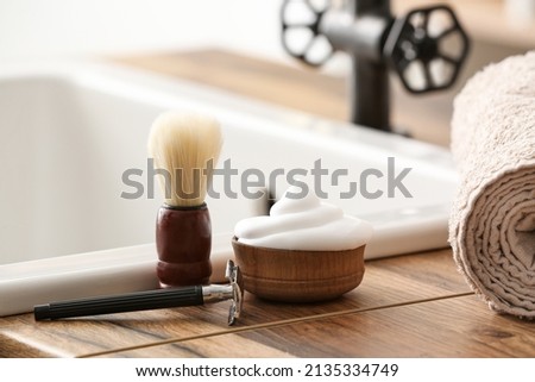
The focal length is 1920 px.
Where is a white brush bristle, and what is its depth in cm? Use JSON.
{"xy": [184, 155], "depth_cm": 117.4}
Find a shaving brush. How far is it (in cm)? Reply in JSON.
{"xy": [184, 195], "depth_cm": 117.7}
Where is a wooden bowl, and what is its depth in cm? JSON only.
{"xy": [299, 273], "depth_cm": 114.8}
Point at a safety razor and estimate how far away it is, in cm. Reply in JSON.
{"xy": [152, 299], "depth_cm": 114.2}
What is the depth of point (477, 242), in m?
1.135
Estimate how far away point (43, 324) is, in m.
1.139
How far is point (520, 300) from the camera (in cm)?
113.7
